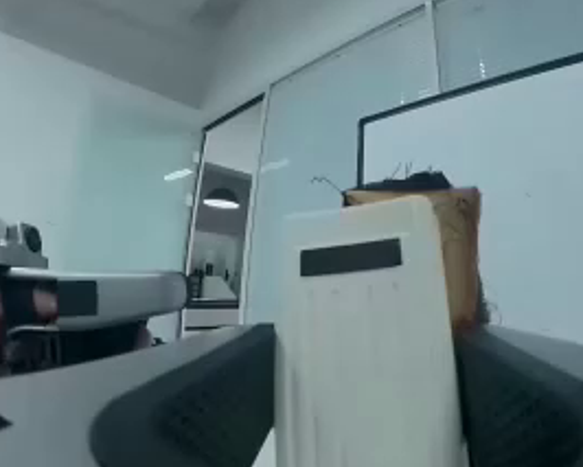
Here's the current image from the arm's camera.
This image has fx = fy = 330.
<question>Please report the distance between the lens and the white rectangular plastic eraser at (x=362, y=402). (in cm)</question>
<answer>8.5 cm</answer>
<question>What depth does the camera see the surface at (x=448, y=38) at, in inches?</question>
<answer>39.7 in</answer>
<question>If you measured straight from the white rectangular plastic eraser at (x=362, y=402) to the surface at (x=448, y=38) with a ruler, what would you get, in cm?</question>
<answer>132.7 cm</answer>
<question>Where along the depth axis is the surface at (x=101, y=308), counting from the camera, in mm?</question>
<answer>185 mm</answer>
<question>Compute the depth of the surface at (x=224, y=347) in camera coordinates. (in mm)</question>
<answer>87 mm</answer>
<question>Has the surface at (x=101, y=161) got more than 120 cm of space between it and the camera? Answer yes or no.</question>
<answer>yes</answer>
